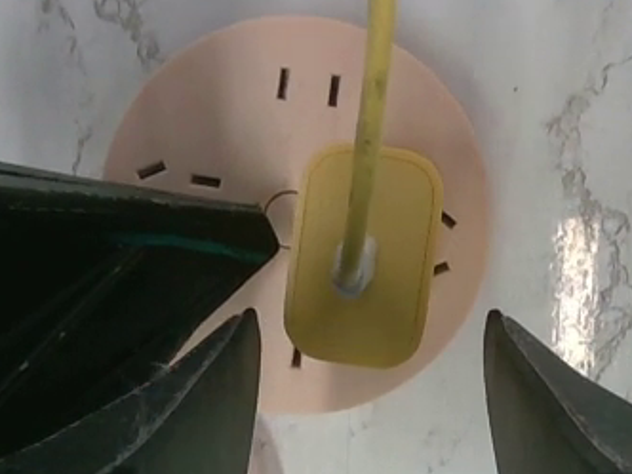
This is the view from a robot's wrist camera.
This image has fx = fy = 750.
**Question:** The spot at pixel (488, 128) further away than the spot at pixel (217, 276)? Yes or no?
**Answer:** yes

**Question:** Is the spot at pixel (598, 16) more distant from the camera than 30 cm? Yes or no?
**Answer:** no

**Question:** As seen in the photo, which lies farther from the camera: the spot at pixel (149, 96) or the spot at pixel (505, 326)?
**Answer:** spot at pixel (149, 96)

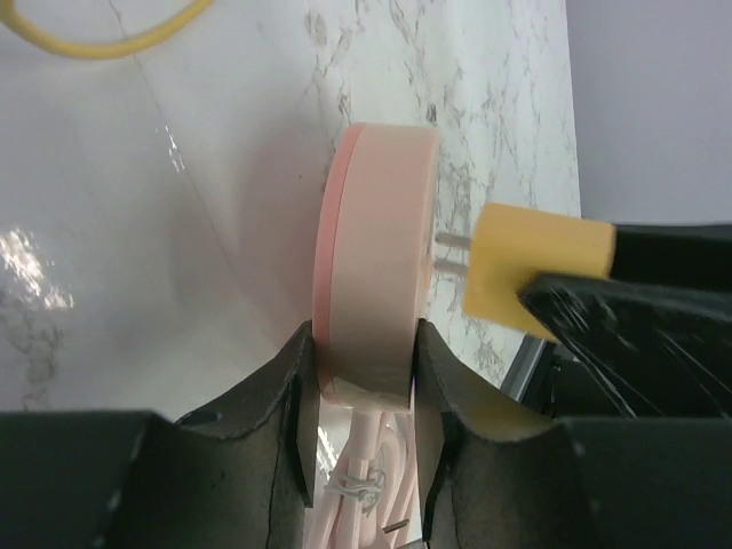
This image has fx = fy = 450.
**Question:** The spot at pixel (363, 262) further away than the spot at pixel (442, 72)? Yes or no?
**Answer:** no

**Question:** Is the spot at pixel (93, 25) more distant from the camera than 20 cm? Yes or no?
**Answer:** no

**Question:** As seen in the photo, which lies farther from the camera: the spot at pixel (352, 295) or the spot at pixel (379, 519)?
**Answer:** spot at pixel (379, 519)

